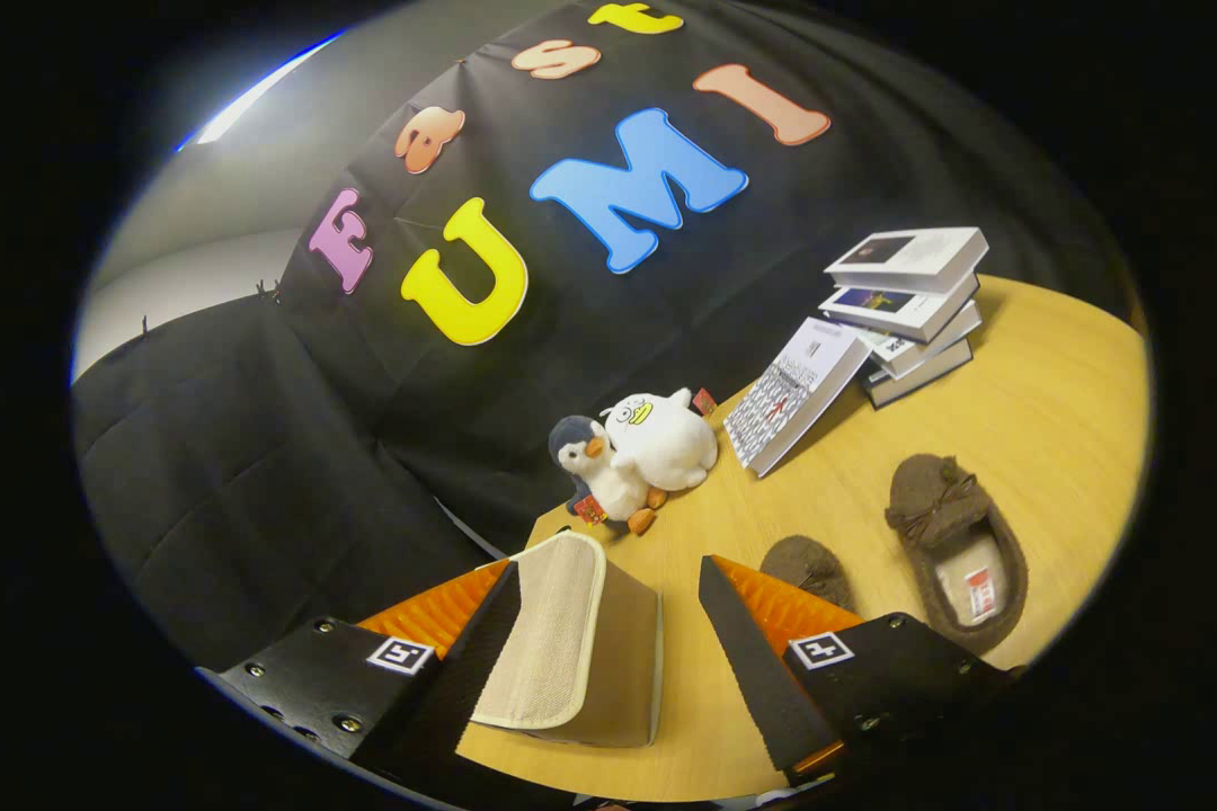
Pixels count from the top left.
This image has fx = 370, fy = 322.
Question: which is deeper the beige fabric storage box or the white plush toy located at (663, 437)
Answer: the white plush toy

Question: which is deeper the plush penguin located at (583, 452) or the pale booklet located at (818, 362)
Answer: the plush penguin

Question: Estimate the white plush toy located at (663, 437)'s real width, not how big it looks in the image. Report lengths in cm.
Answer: 15.9 centimeters

